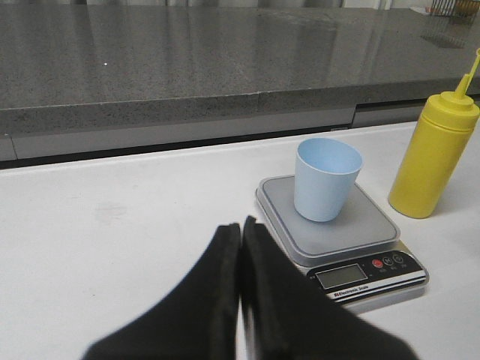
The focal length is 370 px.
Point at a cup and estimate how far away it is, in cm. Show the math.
Position in the image: (327, 164)
Opposite edges: (305, 217), (336, 140)
Size in pixels = √((336 - 305)² + (217 - 140)²) = 83 px
Real size ≈ 10.1 cm
Depth = focal length × real size / size in pixels = 370 × 10.1 / 83 = 45.0 cm
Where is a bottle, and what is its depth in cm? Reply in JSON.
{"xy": [448, 116], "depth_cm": 43.4}
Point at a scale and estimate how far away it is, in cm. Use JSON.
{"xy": [354, 255], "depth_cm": 42.5}
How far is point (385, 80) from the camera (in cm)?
69.9
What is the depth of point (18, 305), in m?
0.37
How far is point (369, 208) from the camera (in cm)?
47.7
